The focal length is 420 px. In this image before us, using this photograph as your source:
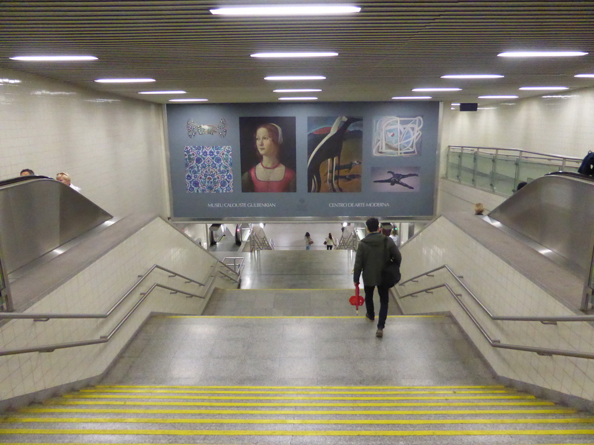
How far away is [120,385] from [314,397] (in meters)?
1.93

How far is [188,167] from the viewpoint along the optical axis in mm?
13281

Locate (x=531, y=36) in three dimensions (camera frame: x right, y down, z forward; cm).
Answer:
(239, -189, 427)

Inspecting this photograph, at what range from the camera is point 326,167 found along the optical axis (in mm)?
12984

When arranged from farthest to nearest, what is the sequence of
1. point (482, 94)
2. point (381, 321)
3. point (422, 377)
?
1. point (482, 94)
2. point (381, 321)
3. point (422, 377)

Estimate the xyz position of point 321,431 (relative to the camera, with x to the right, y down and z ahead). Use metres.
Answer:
(0.16, 1.37, 2.73)

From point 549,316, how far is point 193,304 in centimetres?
589

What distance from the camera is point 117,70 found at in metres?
6.34

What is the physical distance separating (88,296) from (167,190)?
9840mm

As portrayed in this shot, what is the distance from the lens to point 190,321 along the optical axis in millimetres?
5523

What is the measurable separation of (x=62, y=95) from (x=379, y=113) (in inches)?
334

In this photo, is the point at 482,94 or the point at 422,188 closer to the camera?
the point at 482,94

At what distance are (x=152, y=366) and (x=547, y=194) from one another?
469cm

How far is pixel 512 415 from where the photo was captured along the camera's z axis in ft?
9.56

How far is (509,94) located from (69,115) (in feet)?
34.3

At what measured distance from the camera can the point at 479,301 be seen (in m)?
4.43

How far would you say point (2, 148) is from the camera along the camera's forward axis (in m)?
5.89

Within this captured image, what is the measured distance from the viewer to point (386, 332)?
504cm

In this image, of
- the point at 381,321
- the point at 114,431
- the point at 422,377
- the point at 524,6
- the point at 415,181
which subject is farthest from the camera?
the point at 415,181

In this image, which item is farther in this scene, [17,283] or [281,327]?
[281,327]

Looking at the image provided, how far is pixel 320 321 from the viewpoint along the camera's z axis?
5.42m

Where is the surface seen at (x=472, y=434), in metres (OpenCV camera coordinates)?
(1.11, 1.34, 2.65)

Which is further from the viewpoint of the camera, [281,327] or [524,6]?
[281,327]
